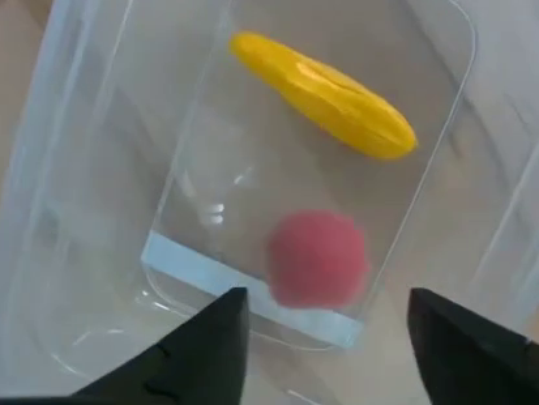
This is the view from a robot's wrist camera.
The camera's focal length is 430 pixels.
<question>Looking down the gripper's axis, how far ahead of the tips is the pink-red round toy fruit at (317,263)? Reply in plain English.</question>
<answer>For the fingertips to be even with the pink-red round toy fruit at (317,263), the arm must advance 41 mm.</answer>
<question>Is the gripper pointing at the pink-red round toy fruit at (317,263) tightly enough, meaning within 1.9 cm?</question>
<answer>yes</answer>
